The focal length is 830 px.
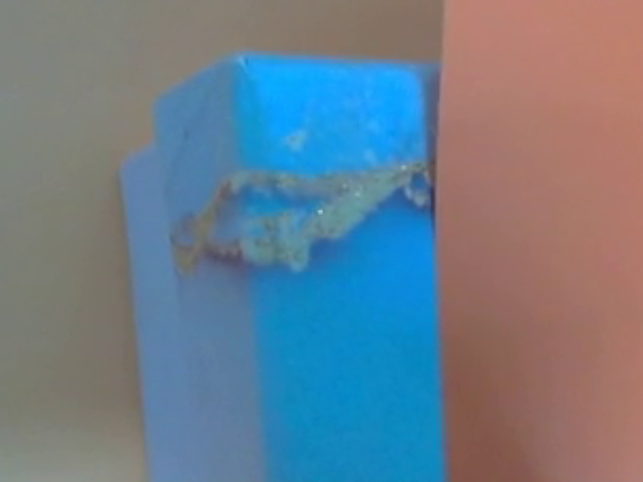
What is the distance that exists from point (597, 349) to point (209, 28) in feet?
0.279

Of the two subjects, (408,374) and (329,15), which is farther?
(329,15)

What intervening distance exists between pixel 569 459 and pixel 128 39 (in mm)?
94

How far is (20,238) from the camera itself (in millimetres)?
130

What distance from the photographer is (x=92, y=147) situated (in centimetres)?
13.4

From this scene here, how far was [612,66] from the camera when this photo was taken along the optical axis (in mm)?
89

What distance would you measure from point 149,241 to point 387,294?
0.189 ft

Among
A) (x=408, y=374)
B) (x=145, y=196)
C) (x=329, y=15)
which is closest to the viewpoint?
(x=408, y=374)

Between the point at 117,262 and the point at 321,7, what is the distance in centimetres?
5.7

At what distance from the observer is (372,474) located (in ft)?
0.253

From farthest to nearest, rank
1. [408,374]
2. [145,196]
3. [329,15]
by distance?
[329,15] → [145,196] → [408,374]

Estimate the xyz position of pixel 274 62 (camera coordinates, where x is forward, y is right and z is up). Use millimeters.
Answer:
(75, -4, 16)

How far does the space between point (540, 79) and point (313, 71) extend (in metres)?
0.026

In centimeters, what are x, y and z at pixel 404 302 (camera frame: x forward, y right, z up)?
(7.9, 0.8, -0.6)

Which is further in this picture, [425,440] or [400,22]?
[400,22]

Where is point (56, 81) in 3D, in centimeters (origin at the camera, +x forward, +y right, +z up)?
(13.2, -4.0, 2.4)

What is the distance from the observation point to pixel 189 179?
0.280 ft

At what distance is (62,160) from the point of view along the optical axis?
0.435 feet

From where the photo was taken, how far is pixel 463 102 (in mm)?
84

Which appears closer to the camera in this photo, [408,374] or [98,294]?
[408,374]

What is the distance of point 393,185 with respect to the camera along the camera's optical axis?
78mm

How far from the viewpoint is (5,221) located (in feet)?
0.424

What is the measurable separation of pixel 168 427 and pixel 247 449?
4.2 cm
